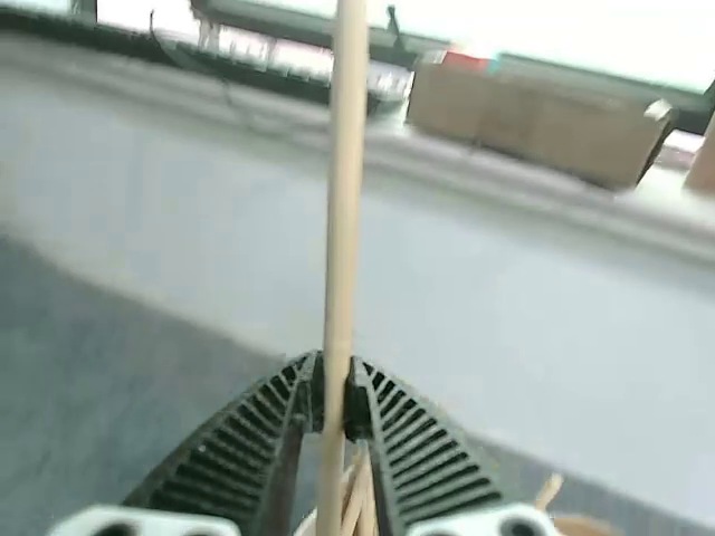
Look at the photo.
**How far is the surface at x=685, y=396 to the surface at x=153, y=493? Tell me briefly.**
Straight line: 45.1 cm.

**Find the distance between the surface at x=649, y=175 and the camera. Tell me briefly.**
Somewhere near 42.3 cm.

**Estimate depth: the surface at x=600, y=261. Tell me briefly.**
Close to 40.3 cm.

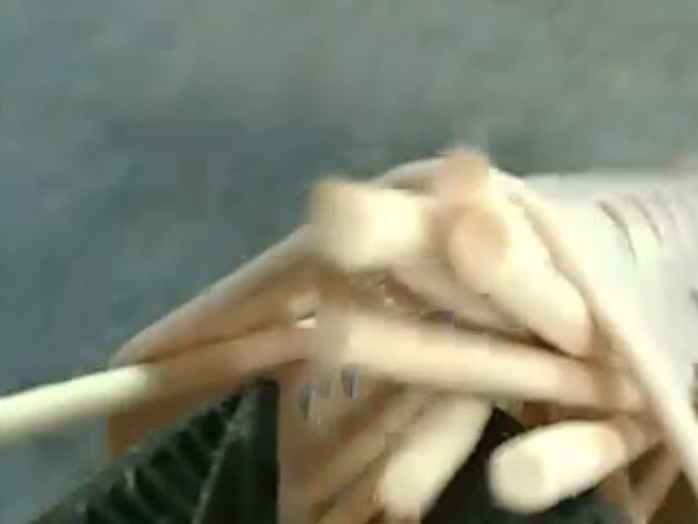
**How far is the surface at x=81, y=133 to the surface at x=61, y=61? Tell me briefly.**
Straight line: 2.8 cm.

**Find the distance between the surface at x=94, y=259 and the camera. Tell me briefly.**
Somewhere near 27.8 cm.

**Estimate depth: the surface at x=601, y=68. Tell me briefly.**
Close to 34.7 cm.

